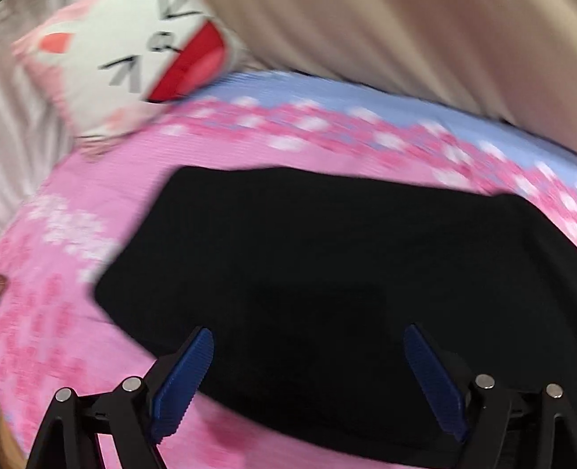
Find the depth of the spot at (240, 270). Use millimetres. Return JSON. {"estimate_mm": 187}
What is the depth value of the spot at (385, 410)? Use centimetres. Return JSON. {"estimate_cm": 12.6}
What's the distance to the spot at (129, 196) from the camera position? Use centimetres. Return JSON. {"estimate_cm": 28.7}
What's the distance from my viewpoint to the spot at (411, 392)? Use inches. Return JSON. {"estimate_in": 5.1}
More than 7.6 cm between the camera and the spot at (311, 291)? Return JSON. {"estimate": true}
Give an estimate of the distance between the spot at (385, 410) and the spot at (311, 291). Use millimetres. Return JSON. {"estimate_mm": 90}
